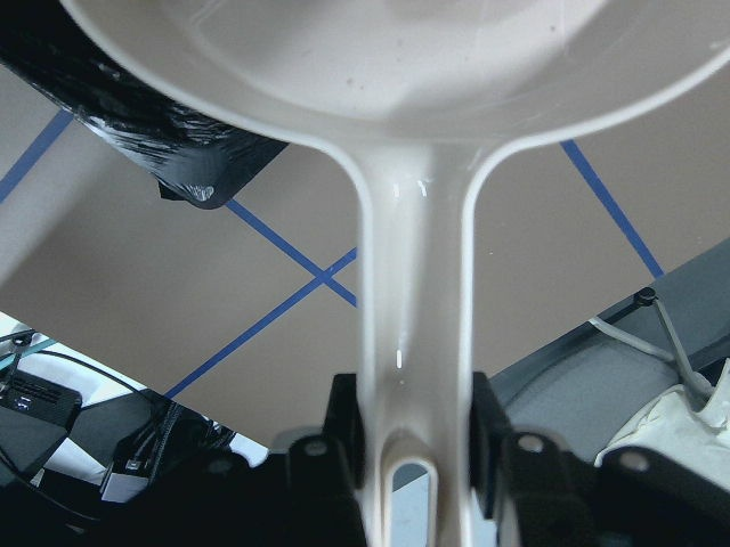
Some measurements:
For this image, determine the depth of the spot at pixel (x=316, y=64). 7.6 in
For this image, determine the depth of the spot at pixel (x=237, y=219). 17.7 in
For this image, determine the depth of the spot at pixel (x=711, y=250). 20.6 in
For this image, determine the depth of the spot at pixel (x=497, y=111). 7.7 in
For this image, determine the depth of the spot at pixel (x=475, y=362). 23.2 in
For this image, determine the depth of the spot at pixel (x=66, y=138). 15.5 in
